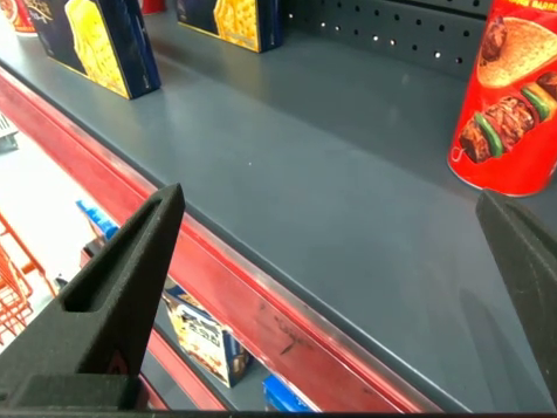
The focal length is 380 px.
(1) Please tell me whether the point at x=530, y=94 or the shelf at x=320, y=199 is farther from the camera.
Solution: The shelf
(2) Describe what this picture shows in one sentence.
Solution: A gripper's two black fingers are held over a mostly empty grey store shelf with a red front edge, with a red can on the right and dark blue boxes near the top left.
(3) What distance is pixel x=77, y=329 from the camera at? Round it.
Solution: 7 cm
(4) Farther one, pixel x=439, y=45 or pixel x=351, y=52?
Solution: Pixel x=351, y=52
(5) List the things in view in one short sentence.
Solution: There are grey shelves with red edges, dark blue and yellow boxes, a red can with food pictures, more packages below, and two black gripper fingers.
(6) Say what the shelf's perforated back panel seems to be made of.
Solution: Painted metal
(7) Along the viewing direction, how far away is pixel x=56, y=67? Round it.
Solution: 45 cm
